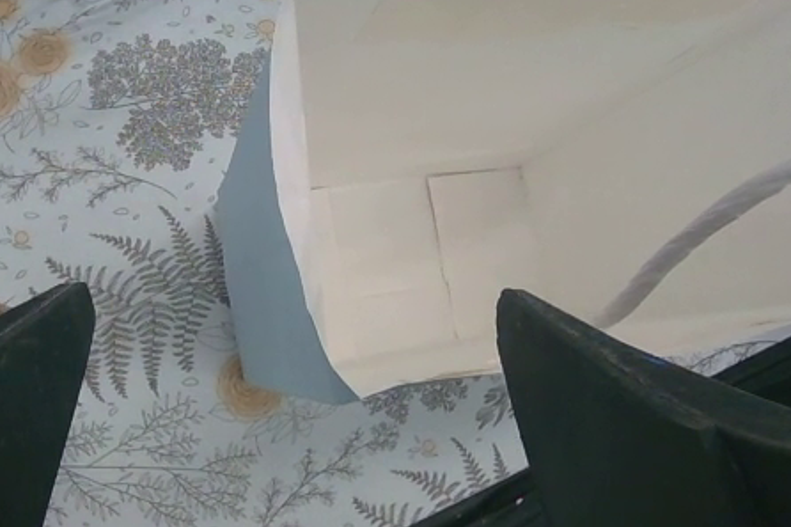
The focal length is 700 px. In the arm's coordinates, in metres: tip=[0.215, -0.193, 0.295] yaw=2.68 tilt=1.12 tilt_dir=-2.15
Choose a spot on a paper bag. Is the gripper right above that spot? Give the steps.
Paper bag: at (579, 130)
Where the gripper would land: (192, 354)
Error right in the picture ~ 0.201 m
Error up in the picture ~ 0.120 m
Picture right, in the arm's axes = (cos(yaw), sin(yaw)) = (cos(2.68), sin(2.68)) = (-0.895, 0.445)
Picture up, in the arm's axes = (-sin(yaw), cos(yaw)) = (-0.445, -0.895)
Move = error right * picture right + error up * picture up = 0.201 * (-0.895, 0.445) + 0.120 * (-0.445, -0.895) = (-0.233, -0.018) m
Goal = tip + move = (0.215, -0.193) + (-0.233, -0.018) = (-0.018, -0.211) m
Length of the move = sqrt((-0.233)**2 + (-0.018)**2) = 0.234 m
Lined up (within 0.02 m)? 0.234 >= 0.02, so no
